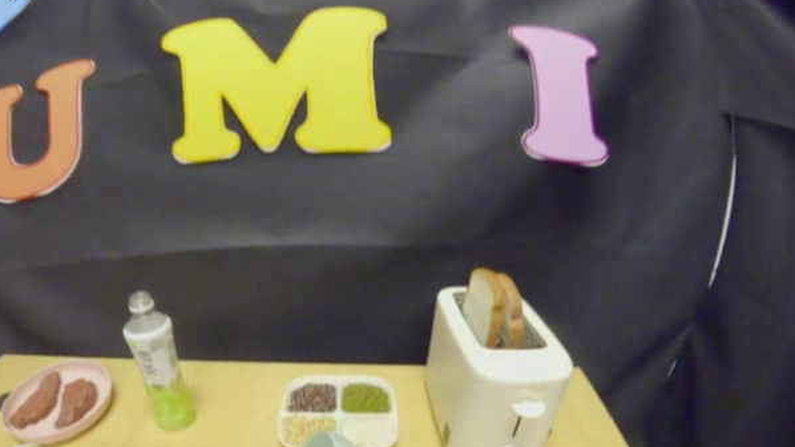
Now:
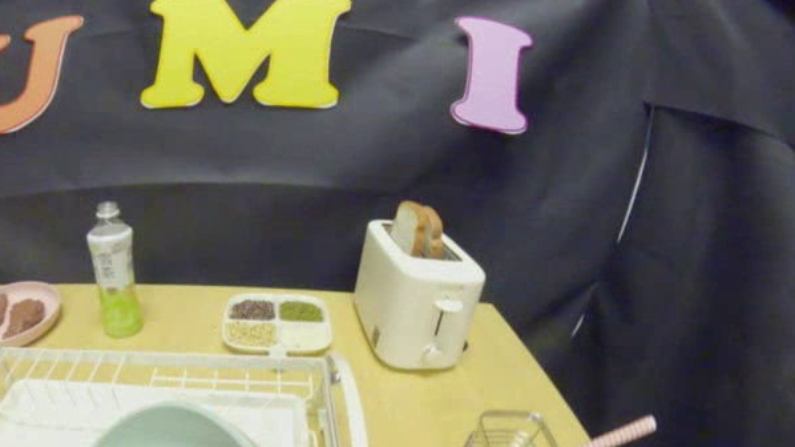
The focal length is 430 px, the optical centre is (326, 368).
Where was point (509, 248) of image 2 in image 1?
[598, 294]
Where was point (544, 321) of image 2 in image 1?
[635, 370]
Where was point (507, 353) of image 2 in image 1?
[592, 435]
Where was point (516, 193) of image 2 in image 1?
[601, 232]
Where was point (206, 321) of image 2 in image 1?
[263, 412]
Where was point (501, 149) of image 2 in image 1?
[581, 182]
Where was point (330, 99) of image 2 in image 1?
[382, 139]
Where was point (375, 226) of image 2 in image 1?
[445, 298]
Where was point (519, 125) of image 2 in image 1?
[598, 155]
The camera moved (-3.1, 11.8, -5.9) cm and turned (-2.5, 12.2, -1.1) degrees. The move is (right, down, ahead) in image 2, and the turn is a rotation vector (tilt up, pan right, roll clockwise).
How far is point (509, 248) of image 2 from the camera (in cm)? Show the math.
Match in image 1: (598, 294)
Lens distortion: too large to triangulate
Estimated depth ≈ 81.6 cm
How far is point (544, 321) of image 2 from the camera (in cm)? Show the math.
Match in image 1: (635, 370)
Lens distortion: too large to triangulate
Estimated depth ≈ 93.2 cm
